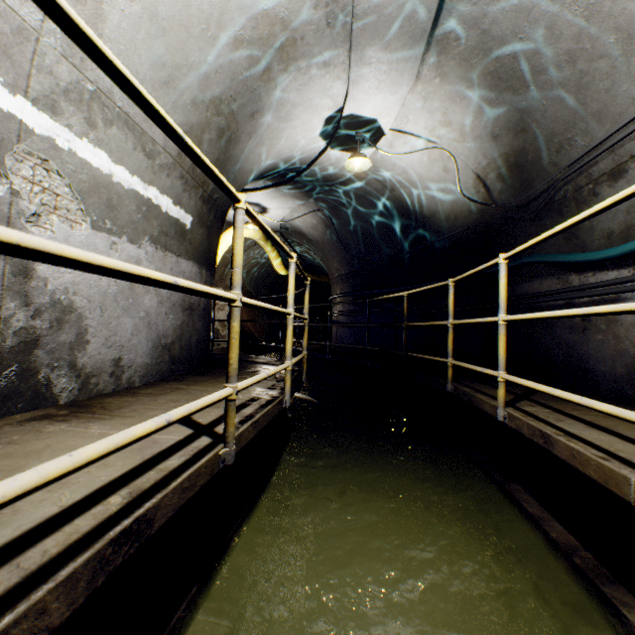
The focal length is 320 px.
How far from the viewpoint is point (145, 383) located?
120 inches

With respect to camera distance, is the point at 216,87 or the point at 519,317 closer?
the point at 519,317

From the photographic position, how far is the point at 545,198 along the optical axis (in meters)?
4.01

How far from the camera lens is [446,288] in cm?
625

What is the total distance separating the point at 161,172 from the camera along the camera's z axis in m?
3.06

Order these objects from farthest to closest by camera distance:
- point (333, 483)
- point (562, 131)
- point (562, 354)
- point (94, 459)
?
point (562, 354) → point (562, 131) → point (333, 483) → point (94, 459)

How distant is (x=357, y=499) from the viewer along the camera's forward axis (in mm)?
2963

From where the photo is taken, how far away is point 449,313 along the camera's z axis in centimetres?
382

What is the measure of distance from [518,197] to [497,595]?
4486mm

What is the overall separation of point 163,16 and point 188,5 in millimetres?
245

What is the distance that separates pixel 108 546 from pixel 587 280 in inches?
179

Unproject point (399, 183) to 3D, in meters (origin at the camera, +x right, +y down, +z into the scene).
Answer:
(1.61, -2.64, 6.25)

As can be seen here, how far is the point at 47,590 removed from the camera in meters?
0.68

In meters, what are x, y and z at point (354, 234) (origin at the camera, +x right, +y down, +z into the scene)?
(0.97, -2.15, 8.25)

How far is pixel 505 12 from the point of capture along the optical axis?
3.02 m

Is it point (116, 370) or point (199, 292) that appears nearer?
point (199, 292)

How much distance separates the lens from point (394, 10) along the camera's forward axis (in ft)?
10.3

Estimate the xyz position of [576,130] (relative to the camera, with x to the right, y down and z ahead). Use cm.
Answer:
(271, -195, 331)

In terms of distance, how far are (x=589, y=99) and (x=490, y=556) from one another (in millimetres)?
4112

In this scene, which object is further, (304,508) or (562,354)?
(562,354)

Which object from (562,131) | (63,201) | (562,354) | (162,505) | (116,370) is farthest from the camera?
(562,354)

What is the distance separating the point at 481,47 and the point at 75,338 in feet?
15.7

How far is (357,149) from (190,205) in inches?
114
